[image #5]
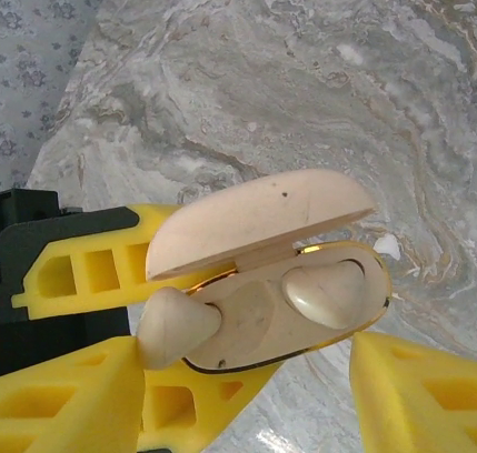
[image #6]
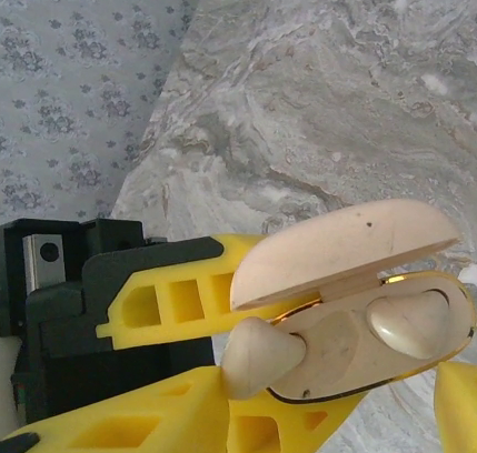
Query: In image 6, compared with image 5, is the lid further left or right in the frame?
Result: Right.
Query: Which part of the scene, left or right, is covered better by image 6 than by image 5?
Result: Left.
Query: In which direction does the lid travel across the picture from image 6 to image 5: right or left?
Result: Left.
